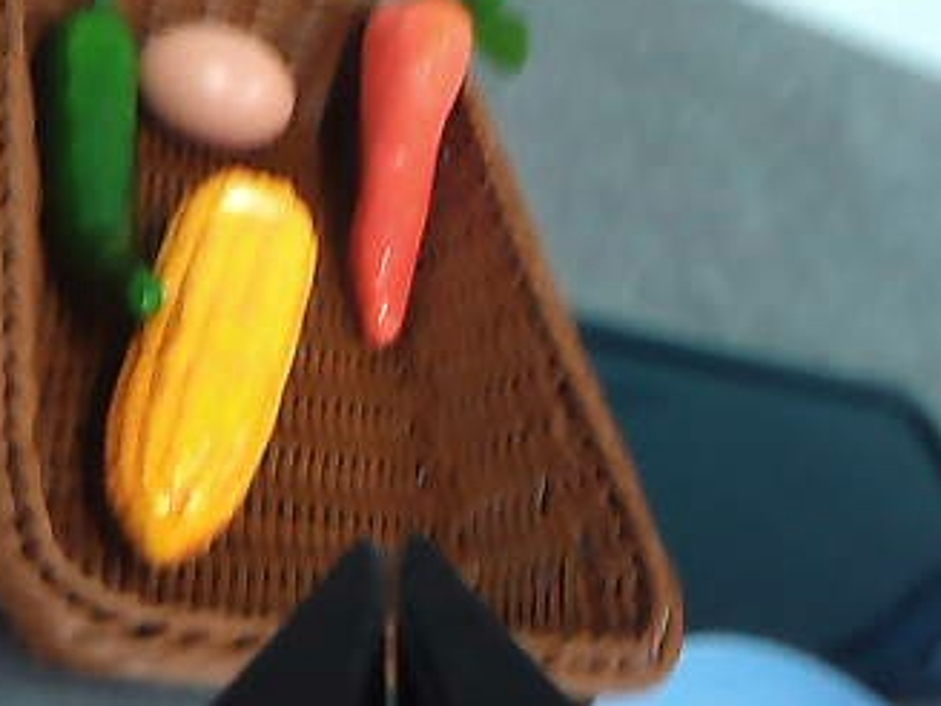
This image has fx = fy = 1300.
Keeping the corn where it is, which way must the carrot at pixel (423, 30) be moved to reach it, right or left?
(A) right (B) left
B
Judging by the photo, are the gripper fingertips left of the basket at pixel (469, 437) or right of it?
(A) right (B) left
B
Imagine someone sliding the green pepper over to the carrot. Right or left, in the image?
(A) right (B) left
A
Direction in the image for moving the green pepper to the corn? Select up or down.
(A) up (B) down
B
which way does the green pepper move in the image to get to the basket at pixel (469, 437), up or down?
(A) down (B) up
A
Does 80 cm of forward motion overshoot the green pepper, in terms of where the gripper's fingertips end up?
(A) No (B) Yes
B
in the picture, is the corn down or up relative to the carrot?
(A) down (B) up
A
